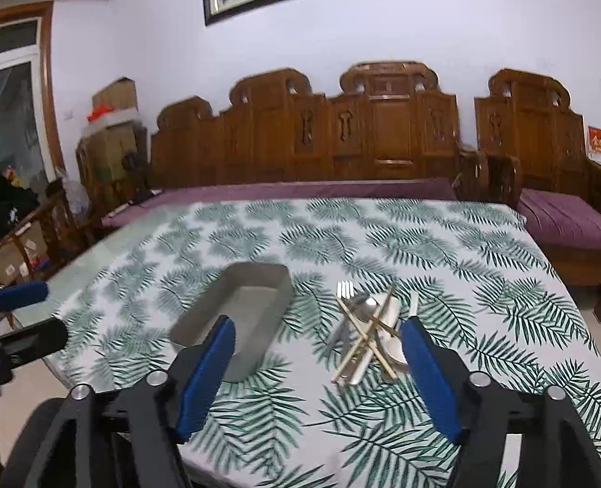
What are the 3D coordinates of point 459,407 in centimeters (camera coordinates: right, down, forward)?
(4.4, 4.6, 6.2)

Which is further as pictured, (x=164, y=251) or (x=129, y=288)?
(x=164, y=251)

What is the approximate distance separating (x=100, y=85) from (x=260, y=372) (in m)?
2.776

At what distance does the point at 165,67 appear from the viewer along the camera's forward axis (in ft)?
5.570

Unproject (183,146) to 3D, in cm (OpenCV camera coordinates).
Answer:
(-84.0, -69.3, 184.4)

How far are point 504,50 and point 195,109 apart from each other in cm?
196.0

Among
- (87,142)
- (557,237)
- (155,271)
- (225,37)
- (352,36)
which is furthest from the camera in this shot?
(87,142)

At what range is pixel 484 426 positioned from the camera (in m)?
0.051

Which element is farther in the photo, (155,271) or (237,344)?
(155,271)

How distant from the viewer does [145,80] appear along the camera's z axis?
5.903 ft

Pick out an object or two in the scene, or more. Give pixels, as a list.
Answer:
- tray (239,317)

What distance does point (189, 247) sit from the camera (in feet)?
2.387

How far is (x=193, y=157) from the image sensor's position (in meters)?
1.831

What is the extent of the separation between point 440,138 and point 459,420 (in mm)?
1495

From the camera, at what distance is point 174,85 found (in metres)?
1.745

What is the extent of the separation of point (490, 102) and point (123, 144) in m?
2.440

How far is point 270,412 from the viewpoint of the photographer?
0.289 m

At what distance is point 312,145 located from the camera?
151.9 centimetres
